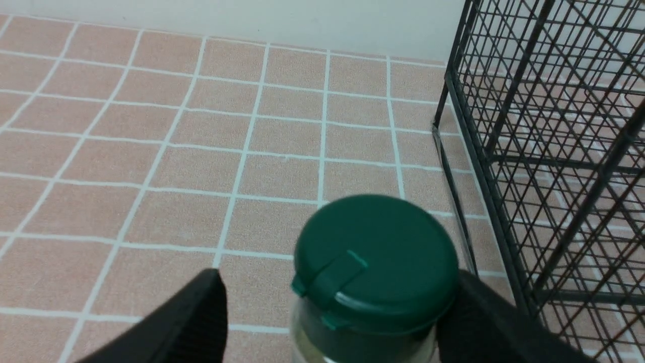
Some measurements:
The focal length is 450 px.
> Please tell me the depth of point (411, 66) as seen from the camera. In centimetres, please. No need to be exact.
38 centimetres or so.
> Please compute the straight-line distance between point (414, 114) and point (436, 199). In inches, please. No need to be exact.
4 inches or so.
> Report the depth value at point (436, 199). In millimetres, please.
That's 270 millimetres.
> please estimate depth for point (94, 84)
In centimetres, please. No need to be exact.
Depth: 31 centimetres.
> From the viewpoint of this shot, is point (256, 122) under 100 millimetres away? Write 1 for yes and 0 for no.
0
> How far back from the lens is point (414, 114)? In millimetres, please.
The depth is 336 millimetres.
